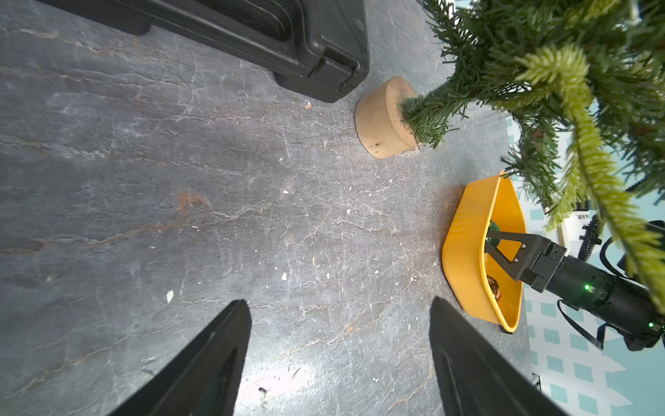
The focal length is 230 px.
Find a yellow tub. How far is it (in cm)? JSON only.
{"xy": [488, 201], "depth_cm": 38.7}
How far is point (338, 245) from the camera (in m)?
0.238
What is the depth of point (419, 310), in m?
0.312
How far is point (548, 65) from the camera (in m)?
0.117
